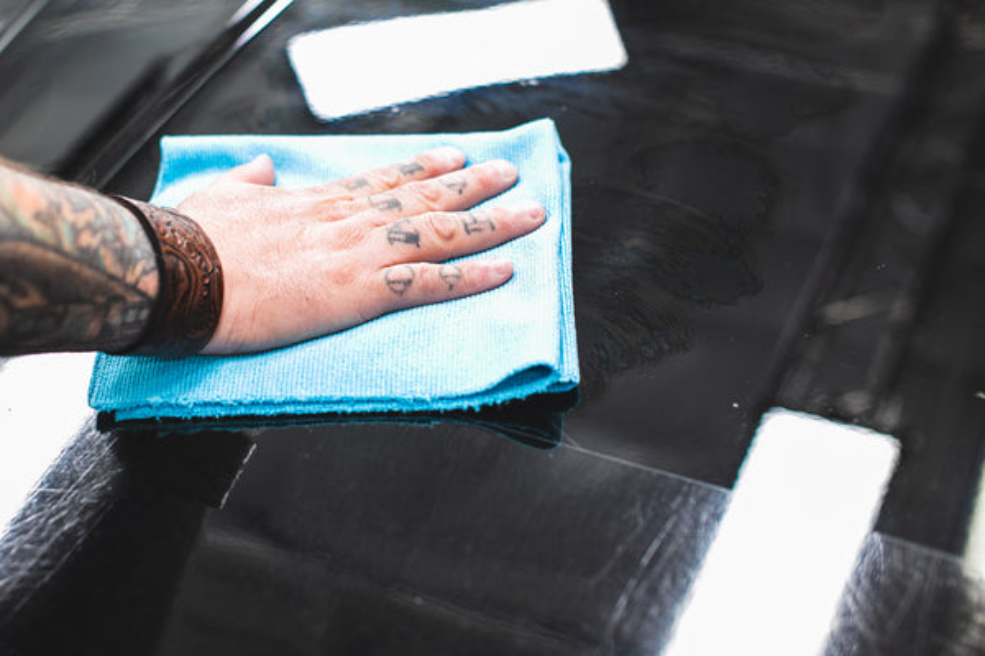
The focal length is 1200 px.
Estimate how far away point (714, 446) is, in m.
0.632
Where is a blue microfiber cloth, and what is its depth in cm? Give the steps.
Position in the image: (394, 343)
Opposite edges: (99, 356), (568, 264)
Apparent size = √((568 - 99)² + (356 - 264)²) = 478 px
True size ≈ 26.0 cm
Depth = focal length · true size / apparent size = 1200 · 26.0 / 478 = 65.3 cm
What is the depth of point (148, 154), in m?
0.810
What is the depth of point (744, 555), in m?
0.596
